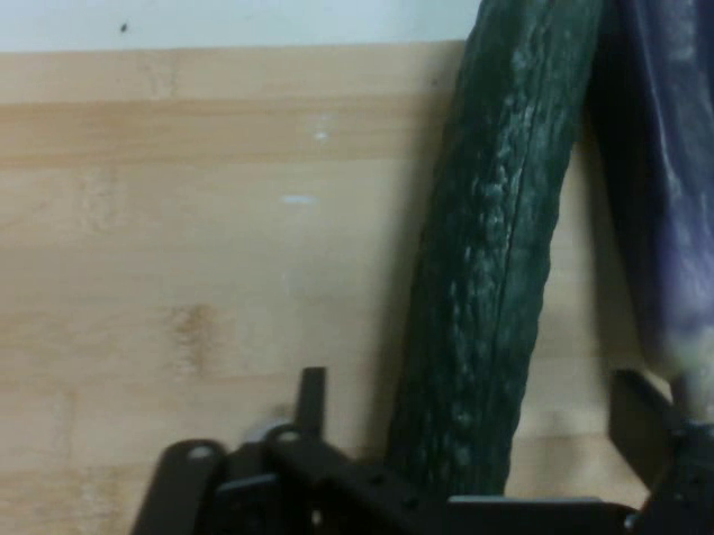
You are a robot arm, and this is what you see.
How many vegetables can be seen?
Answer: There are two vegetables in view.
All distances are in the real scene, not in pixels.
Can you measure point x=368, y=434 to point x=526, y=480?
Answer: approx 0.046 m
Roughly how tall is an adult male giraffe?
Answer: About 5 to 5.5 metres
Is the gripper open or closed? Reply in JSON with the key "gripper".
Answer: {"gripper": "open"}
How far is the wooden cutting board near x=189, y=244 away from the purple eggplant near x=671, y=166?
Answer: About 0.139 m, straight-line.
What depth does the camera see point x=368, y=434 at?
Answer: 0.194 m from the camera.
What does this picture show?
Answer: A black gripper is over a light wooden surface where a long dark green cucumber lies next to a purple eggplant.
